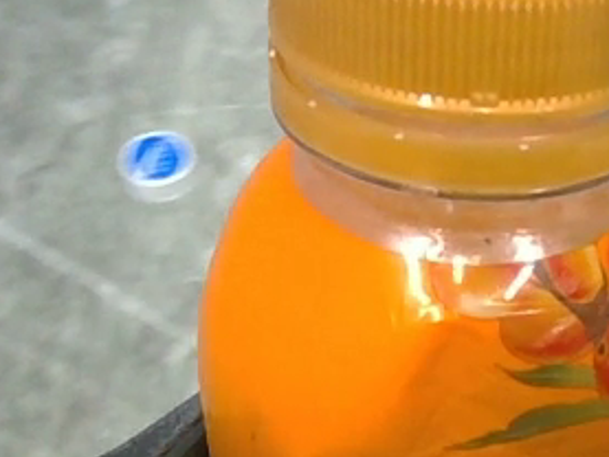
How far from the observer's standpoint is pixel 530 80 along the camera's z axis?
75 millimetres

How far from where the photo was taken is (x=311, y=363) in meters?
0.094

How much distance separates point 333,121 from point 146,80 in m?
0.433

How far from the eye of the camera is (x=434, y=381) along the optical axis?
0.089 metres

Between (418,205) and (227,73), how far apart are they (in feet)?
1.423

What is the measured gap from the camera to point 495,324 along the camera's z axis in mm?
86

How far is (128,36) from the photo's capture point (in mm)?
518

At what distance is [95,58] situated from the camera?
510mm

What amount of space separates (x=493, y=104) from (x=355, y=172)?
0.049 feet

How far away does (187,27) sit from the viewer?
0.522 m

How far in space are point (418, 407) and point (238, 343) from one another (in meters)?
0.022

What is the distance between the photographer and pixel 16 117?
492 millimetres

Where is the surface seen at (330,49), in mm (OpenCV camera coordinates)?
(3, -15, 81)

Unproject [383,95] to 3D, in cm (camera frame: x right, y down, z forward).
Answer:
(0.7, -1.1, 7.9)

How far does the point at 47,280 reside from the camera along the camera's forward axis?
451mm

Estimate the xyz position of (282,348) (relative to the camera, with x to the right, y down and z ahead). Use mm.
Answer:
(-2, 12, 96)
